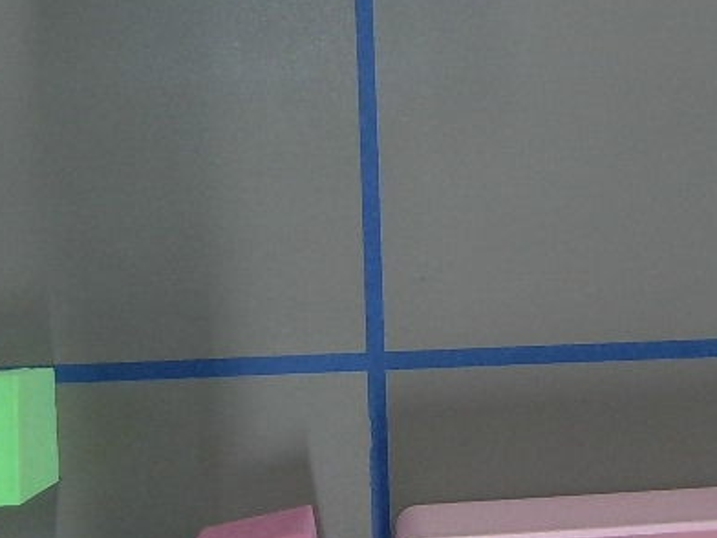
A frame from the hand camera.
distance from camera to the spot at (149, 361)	46.0 centimetres
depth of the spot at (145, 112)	46.5 centimetres
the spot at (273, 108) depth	46.8 centimetres
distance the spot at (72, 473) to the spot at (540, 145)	31.2 centimetres
